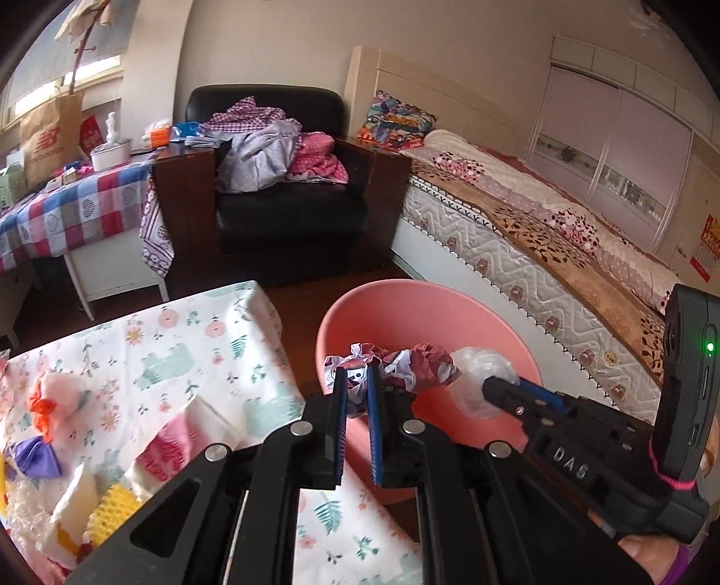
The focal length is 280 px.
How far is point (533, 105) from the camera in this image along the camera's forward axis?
1854 millimetres

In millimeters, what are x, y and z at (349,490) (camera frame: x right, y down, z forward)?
(-6, 127, 161)

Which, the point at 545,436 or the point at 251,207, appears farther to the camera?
the point at 251,207

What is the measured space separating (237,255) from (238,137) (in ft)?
1.81

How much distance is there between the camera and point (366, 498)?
15.8 centimetres

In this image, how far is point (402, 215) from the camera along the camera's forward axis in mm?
1143

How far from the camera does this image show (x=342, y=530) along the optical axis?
0.14m

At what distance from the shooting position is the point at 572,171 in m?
1.97

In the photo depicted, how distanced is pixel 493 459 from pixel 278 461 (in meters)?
0.06

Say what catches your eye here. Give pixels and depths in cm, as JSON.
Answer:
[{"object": "crumpled red-and-white wrapper", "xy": [401, 362], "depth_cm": 14.2}, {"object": "floral-clothed table", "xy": [179, 342], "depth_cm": 23.1}, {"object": "bed", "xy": [518, 233], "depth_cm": 72.4}]

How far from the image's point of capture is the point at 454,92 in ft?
4.66

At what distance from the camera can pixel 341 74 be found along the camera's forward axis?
1161 millimetres

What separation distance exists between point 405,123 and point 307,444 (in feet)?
5.20

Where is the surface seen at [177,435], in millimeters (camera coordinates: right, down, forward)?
(-120, 86, 141)

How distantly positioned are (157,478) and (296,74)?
1.66 metres

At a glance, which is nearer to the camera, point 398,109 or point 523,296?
point 523,296

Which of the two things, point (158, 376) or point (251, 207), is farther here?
point (251, 207)

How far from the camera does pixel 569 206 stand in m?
0.81
